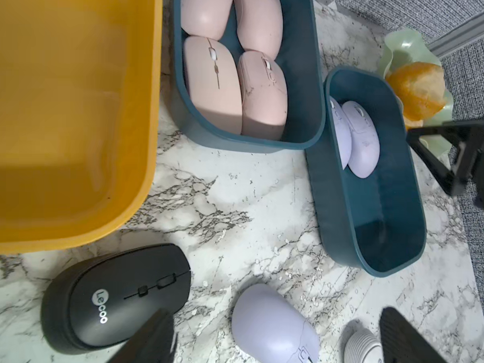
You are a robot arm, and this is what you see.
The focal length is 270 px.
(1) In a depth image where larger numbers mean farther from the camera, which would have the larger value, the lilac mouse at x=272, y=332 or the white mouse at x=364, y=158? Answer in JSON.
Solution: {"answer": "the white mouse"}
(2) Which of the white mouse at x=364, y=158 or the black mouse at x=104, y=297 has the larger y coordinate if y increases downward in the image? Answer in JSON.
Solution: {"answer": "the black mouse"}
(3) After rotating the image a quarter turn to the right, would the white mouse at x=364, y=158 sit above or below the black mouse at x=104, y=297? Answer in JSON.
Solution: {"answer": "below"}
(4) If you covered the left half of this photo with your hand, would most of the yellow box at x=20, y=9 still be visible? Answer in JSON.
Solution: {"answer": "no"}
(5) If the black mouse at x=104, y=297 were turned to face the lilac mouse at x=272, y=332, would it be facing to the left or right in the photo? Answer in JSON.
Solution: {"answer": "right"}
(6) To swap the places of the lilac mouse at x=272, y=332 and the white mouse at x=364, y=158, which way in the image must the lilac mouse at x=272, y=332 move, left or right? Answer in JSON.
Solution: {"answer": "right"}
